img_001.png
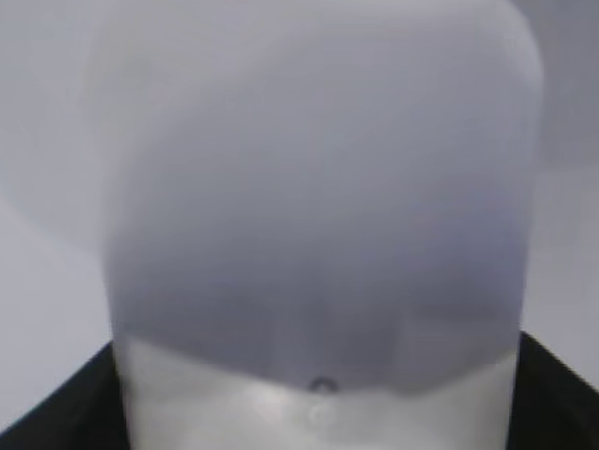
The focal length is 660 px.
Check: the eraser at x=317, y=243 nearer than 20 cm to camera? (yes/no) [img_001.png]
Yes.

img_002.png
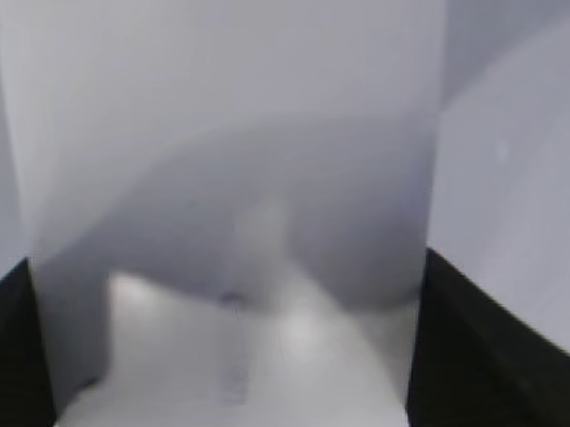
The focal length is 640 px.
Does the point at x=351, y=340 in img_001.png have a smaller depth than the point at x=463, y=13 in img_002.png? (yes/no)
Yes.

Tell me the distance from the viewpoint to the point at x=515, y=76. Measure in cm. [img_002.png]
16.0

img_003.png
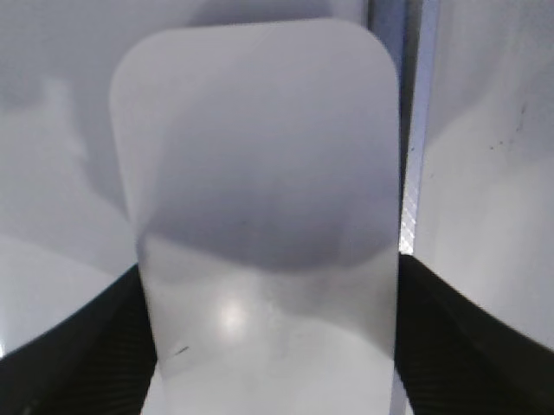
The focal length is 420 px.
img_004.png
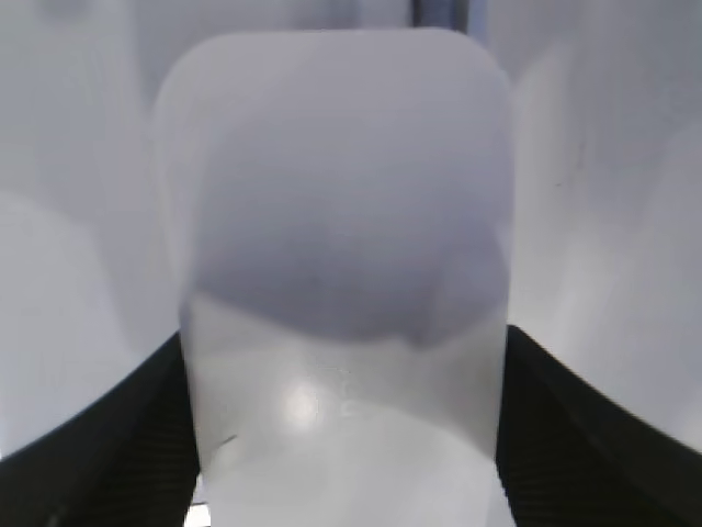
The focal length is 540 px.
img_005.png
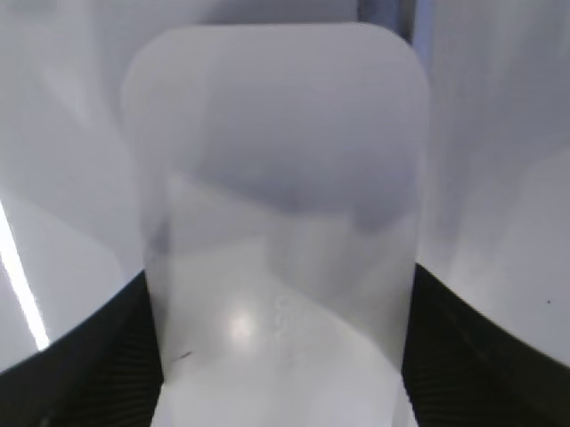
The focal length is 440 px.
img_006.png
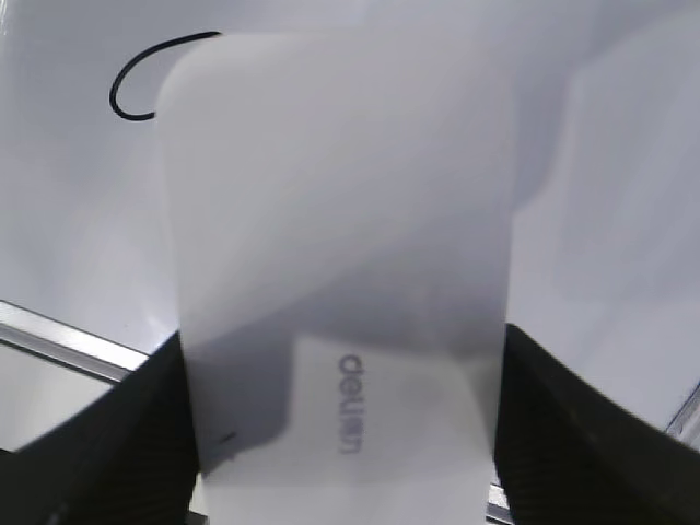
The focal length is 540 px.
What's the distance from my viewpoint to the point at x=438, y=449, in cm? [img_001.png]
10.5

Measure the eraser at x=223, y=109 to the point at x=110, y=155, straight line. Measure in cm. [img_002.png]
1.7

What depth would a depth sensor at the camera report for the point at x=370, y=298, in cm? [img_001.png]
9.5

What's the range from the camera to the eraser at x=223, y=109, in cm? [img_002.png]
8.8

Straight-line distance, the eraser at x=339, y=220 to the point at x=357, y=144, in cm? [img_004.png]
1.3

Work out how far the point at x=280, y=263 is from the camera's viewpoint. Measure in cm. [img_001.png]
9.3

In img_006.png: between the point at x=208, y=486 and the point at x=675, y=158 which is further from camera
point at x=675, y=158

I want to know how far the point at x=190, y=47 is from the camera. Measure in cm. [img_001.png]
8.6

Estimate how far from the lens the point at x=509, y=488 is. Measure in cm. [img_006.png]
10.4

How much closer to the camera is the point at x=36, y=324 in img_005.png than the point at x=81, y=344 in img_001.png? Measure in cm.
6.3

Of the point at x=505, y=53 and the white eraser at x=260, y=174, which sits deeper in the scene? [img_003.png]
point at x=505, y=53

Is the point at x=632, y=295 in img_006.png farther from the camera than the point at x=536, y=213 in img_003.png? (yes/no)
Yes.

